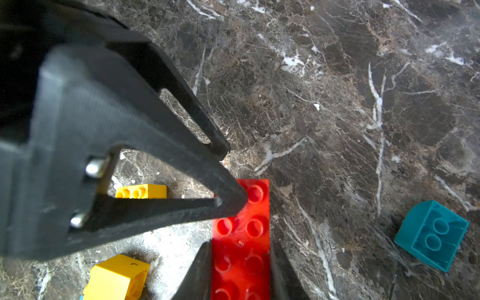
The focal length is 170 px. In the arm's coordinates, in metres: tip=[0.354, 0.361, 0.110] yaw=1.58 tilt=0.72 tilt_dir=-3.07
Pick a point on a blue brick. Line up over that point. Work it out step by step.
Blue brick: pixel (430, 234)
Going straight down, the gripper lands at: (238, 250)
Offset right in the image ≈ 0.171 m
Offset up in the image ≈ -0.002 m
Image right, in the arm's axes = (cos(yaw), sin(yaw)) = (cos(1.58), sin(1.58)) = (-0.009, 1.000)
Image up, in the arm's axes = (-sin(yaw), cos(yaw)) = (-1.000, -0.009)
Move = offset right · image right + offset up · image up = 0.171 · (-0.009, 1.000) + (-0.002) · (-1.000, -0.009) = (0.000, 0.171) m
Target = tip + move = (0.354, 0.361) + (0.000, 0.171) = (0.354, 0.532) m
Distance to move = √(0.000² + 0.171²) = 0.171 m
Already lined up (within 0.02 m)? 0.171 ≥ 0.02, so no
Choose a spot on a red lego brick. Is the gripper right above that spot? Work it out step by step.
Red lego brick: pixel (240, 234)
Going straight down, the gripper lands at: (238, 250)
Offset right in the image ≈ 0.001 m
Offset up in the image ≈ 0.009 m
Image right, in the arm's axes = (cos(yaw), sin(yaw)) = (cos(1.58), sin(1.58)) = (-0.009, 1.000)
Image up, in the arm's axes = (-sin(yaw), cos(yaw)) = (-1.000, -0.009)
Move = offset right · image right + offset up · image up = 0.001 · (-0.009, 1.000) + 0.009 · (-1.000, -0.009) = (-0.009, 0.001) m
Target = tip + move = (0.354, 0.361) + (-0.009, 0.001) = (0.345, 0.362) m
Distance to move = √((-0.009)² + 0.001²) = 0.009 m
Lined up (within 0.02 m)? 0.009 < 0.02, so yes
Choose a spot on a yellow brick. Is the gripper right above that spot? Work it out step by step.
Yellow brick: pixel (140, 191)
Going straight down, the gripper lands at: (238, 250)
Offset right in the image ≈ -0.096 m
Offset up in the image ≈ 0.032 m
Image right, in the arm's axes = (cos(yaw), sin(yaw)) = (cos(1.58), sin(1.58)) = (-0.009, 1.000)
Image up, in the arm's axes = (-sin(yaw), cos(yaw)) = (-1.000, -0.009)
Move = offset right · image right + offset up · image up = -0.096 · (-0.009, 1.000) + 0.032 · (-1.000, -0.009) = (-0.031, -0.096) m
Target = tip + move = (0.354, 0.361) + (-0.031, -0.096) = (0.323, 0.265) m
Distance to move = √((-0.031)² + (-0.096)²) = 0.101 m
Lined up (within 0.02 m)? 0.101 ≥ 0.02, so no
